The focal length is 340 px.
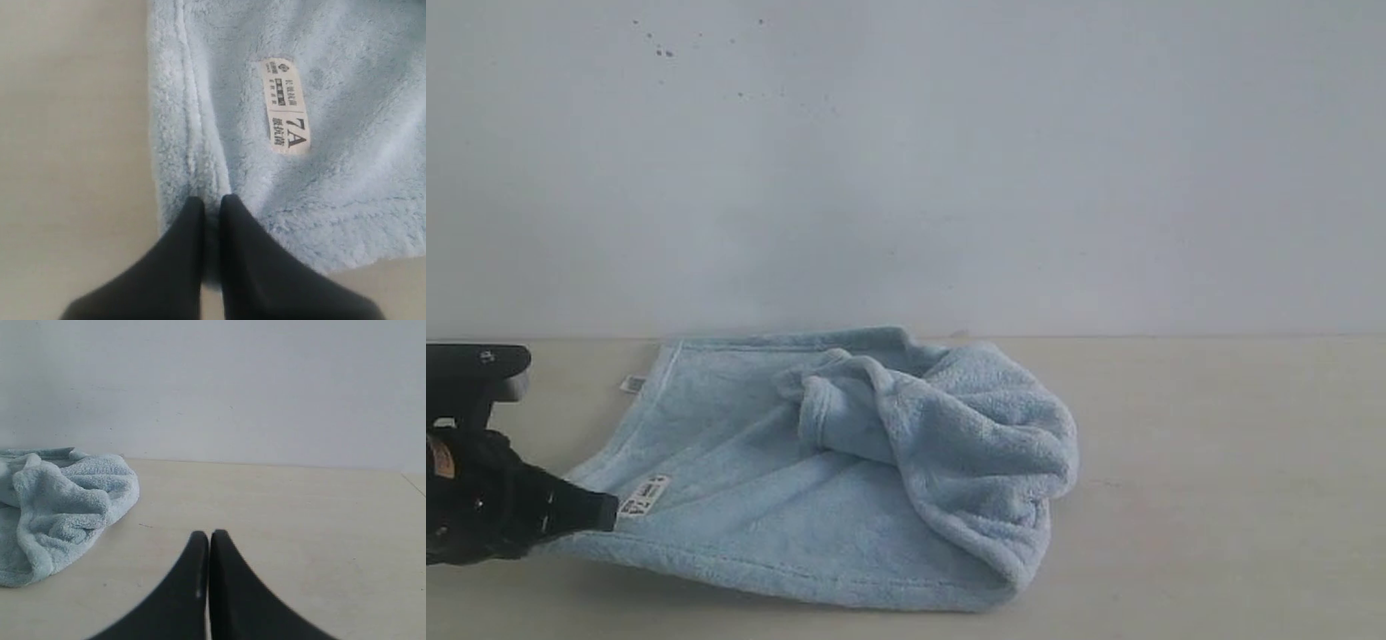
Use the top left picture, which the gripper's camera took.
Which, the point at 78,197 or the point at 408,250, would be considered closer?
the point at 408,250

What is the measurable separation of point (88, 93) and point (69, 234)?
8.1 cm

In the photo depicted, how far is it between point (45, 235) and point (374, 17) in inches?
9.01

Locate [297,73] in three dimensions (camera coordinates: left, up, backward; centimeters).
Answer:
(-4.8, 4.9, -19.2)

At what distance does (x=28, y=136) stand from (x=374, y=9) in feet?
0.73

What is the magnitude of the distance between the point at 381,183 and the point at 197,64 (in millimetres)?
114

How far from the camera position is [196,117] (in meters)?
0.15

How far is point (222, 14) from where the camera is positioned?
0.660ft

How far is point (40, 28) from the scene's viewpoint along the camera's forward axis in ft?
0.70

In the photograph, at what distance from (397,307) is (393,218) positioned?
4.5 cm

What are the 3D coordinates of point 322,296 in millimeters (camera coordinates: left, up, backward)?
(-19, -23, -60)

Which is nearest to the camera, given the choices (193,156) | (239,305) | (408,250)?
(239,305)

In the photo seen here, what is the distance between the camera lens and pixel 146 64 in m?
0.20

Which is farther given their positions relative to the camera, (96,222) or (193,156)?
(96,222)

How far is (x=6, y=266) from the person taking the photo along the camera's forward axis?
18.0 cm

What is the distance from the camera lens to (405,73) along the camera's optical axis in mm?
188

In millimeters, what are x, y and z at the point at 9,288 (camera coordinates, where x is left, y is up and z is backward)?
(105, -65, -177)

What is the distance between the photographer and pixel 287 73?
191 mm

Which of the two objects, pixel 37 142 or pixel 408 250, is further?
pixel 37 142

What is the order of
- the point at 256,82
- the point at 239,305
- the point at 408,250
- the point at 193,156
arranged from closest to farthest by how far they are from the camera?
the point at 239,305
the point at 193,156
the point at 408,250
the point at 256,82

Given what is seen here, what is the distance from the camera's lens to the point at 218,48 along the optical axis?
19.3 centimetres

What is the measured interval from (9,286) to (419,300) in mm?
207

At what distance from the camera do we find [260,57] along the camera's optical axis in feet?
0.63
